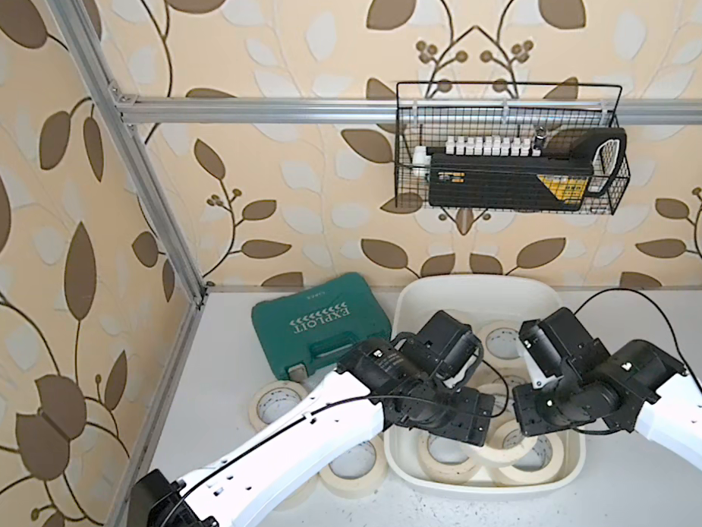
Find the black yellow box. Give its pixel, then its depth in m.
(575, 168), 0.849 m
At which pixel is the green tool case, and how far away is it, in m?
(290, 330), 1.106 m
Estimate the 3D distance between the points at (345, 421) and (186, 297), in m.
0.90
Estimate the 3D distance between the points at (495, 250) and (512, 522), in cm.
57.1
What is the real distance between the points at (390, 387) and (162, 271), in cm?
83.9
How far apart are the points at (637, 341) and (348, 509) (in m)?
0.56
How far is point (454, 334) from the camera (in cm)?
59.1
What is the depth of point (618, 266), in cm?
122.0
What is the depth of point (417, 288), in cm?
111.9
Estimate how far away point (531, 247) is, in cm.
118.2
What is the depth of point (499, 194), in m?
0.88
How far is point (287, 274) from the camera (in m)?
1.24
